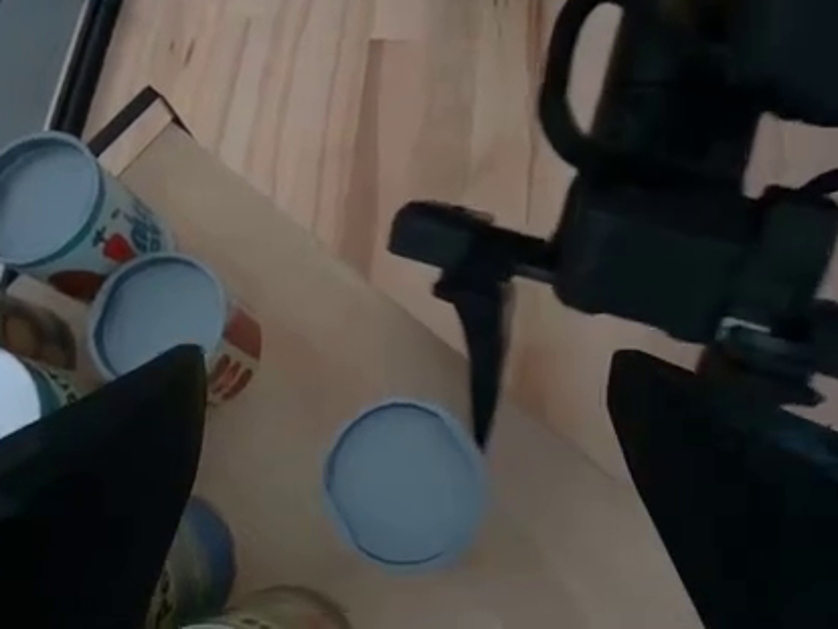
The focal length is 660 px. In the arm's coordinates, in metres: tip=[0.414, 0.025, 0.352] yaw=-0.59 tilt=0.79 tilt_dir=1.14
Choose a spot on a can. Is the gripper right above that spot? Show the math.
Can: at (63, 225)
Where the gripper would land: (464, 520)
Error right in the picture ≈ -0.158 m
Error up in the picture ≈ 0.105 m
Picture right, in the arm's axes = (cos(yaw), sin(yaw)) = (cos(-0.59), sin(-0.59)) = (0.831, -0.556)
Picture up, in the arm's axes = (-sin(yaw), cos(yaw)) = (0.556, 0.831)
Move = error right · picture right + error up · picture up = -0.158 · (0.831, -0.556) + 0.105 · (0.556, 0.831) = (-0.073, 0.175) m
Goal = tip + move = (0.414, 0.025) + (-0.073, 0.175) = (0.341, 0.200) m
Distance to move = √((-0.073)² + 0.175²) = 0.190 m
Lined up (within 0.02 m)? 0.190 ≥ 0.02, so no
